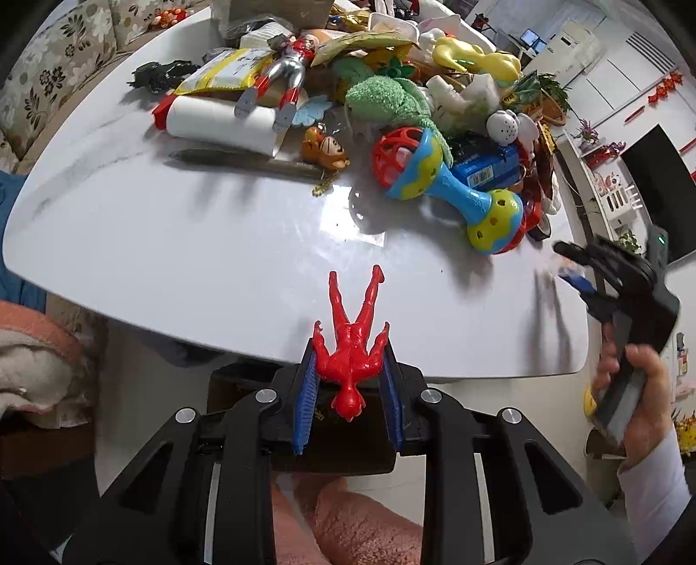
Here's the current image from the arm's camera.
Q: What distance is the spot at pixel [553, 414] from the camera at (mm)? A rough figure will do.
A: It's about 1095 mm away.
Q: What distance is the spot at pixel [355, 137] from the camera at (mm)? A rough figure will do.
A: It's about 208 mm away.
Q: What distance is the spot at pixel [349, 303] from the camera at (mm)? A rough figure will do.
A: It's about 186 mm away.
